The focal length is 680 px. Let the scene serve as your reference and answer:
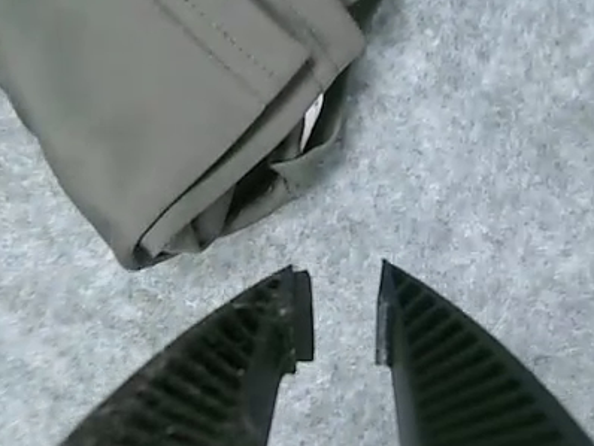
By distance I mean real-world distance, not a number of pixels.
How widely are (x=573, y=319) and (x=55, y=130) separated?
0.188 meters

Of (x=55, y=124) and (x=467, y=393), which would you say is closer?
(x=467, y=393)

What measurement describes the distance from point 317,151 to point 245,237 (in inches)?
1.67

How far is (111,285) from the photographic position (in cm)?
24.8

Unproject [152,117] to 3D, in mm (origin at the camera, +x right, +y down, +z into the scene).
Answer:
(-44, -33, 214)

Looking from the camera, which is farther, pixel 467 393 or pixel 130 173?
pixel 130 173

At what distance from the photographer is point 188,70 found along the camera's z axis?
8.25 inches

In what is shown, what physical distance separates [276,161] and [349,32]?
4.7 centimetres

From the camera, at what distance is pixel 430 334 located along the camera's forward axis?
111mm

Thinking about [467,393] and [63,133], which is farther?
[63,133]

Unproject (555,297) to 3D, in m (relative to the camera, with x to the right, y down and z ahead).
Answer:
(0.093, 0.027, 0.237)

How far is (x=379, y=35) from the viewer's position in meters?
0.209

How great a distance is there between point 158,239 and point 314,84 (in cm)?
6.8

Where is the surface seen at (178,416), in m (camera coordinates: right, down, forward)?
(-0.016, 0.026, 0.095)

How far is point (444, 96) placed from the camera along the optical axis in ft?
0.704

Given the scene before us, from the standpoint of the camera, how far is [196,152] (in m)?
0.211

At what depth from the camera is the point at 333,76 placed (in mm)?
207

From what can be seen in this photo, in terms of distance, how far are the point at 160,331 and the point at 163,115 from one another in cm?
8.4

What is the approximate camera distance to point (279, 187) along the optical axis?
0.226 m

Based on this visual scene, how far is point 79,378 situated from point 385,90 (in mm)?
155

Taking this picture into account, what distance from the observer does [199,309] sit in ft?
0.822
